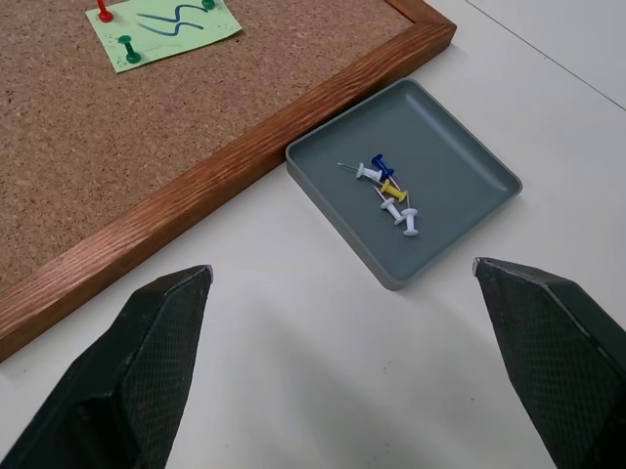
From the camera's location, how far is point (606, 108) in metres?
0.247

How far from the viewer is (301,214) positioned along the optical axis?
0.198 metres

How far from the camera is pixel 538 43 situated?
0.871ft

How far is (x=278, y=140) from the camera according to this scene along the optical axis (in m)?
0.198

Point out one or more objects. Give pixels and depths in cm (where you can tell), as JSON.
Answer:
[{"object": "green pushpin", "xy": [128, 46], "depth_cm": 20.7}, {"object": "red pushpin", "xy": [102, 13]}, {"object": "tray", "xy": [460, 161], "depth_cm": 21.3}]

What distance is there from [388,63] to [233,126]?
99 mm

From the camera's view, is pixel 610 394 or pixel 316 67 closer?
pixel 610 394

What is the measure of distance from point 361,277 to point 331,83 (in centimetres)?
10.9

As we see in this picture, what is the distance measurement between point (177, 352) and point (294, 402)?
9.8cm

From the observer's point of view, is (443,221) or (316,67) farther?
(316,67)

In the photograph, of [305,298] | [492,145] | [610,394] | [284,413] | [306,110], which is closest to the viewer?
[610,394]

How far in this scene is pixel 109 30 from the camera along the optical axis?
219 millimetres

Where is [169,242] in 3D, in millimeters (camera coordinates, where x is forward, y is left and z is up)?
(185, 67, -3)

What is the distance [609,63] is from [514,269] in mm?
267

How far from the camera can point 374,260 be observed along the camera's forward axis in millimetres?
182

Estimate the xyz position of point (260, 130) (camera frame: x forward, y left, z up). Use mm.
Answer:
(199, 25, 54)

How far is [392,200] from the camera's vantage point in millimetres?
197

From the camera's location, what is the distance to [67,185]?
0.181 meters
